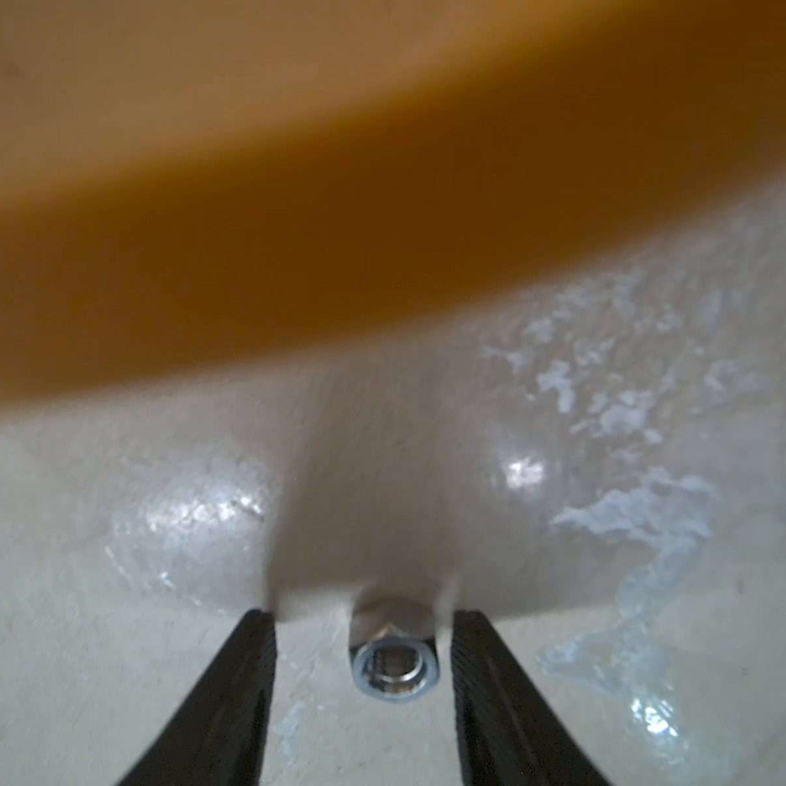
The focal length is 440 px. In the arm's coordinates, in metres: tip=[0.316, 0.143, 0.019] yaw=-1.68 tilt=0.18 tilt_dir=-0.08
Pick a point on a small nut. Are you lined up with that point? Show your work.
Small nut: at (394, 661)
Going straight down, the gripper lands at: (365, 633)
Gap right in the picture ≈ 0.006 m
Gap up in the picture ≈ -0.008 m
Picture right, in the arm's axes = (cos(yaw), sin(yaw)) = (cos(-1.68), sin(-1.68)) = (-0.109, -0.994)
Picture up, in the arm's axes = (-sin(yaw), cos(yaw)) = (0.994, -0.109)
Move = gap right · picture right + gap up · picture up = 0.006 · (-0.109, -0.994) + (-0.008) · (0.994, -0.109) = (-0.009, -0.005) m
Target = tip + move = (0.316, 0.143) + (-0.009, -0.005) = (0.307, 0.138) m
Distance to move = √((-0.009)² + (-0.005)²) = 0.010 m
Lined up (within 0.02 m)? 0.010 < 0.02, so yes
